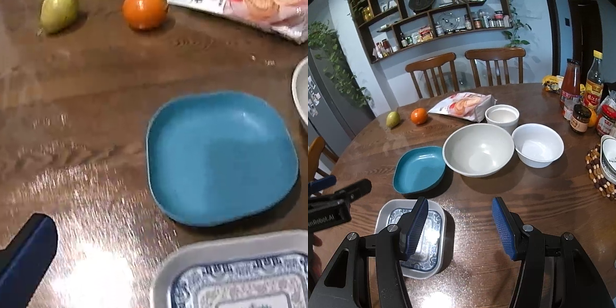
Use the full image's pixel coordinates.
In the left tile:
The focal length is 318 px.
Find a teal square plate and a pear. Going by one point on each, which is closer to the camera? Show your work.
Teal square plate: at (221, 158), depth: about 29.6 cm
Pear: at (58, 10), depth: about 39.1 cm
Compare the depths: 29.6 < 39.1
Closer: teal square plate
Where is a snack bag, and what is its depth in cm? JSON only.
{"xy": [246, 0], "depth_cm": 39.8}
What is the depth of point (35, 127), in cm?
32.0
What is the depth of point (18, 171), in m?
0.286
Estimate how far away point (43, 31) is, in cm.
42.7
